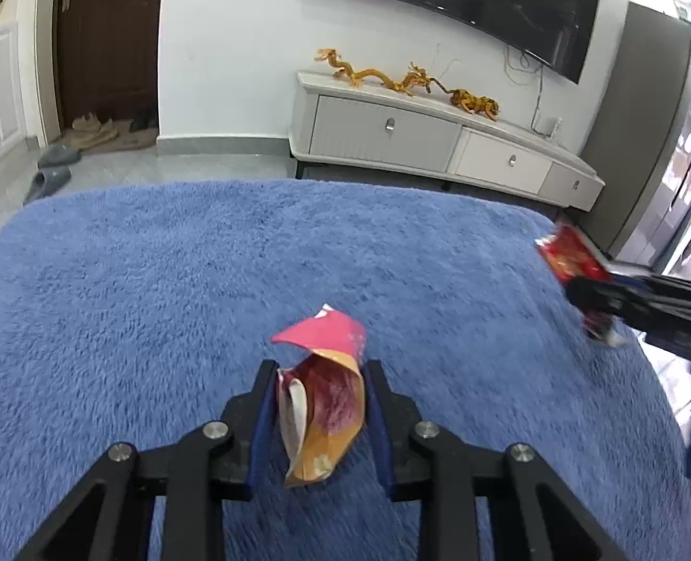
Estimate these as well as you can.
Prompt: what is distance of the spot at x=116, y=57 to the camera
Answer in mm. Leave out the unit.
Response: 1167

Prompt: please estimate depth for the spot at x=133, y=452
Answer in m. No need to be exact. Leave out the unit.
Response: 0.06

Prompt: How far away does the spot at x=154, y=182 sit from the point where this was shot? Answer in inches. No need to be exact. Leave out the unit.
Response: 42

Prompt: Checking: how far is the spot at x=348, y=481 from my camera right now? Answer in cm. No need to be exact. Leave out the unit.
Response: 11

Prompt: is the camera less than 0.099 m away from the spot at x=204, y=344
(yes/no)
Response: No.

